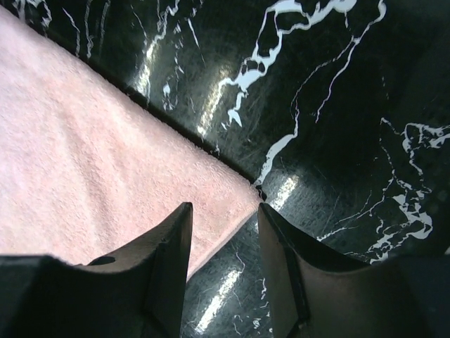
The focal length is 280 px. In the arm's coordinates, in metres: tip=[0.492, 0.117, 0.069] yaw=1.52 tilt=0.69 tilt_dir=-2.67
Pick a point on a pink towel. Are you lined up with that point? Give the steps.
Pink towel: pixel (94, 172)
Where the gripper would land, going straight down: (254, 179)
Error right in the picture ≈ -0.149 m
Error up in the picture ≈ -0.009 m (measured parallel to the ground, though from here the point appears above the landing spot)
Picture right, in the arm's axes = (cos(yaw), sin(yaw)) = (cos(1.52), sin(1.52)) = (0.051, 0.999)
Picture up, in the arm's axes = (-sin(yaw), cos(yaw)) = (-0.999, 0.051)
Move = error right * picture right + error up * picture up = -0.149 * (0.051, 0.999) + (-0.009) * (-0.999, 0.051) = (0.001, -0.149) m
Goal = tip + move = (0.492, 0.117) + (0.001, -0.149) = (0.493, -0.032) m
Length of the move = sqrt(0.001^2 + (-0.149)^2) = 0.149 m
Lined up (within 0.02 m)? 0.149 >= 0.02, so no
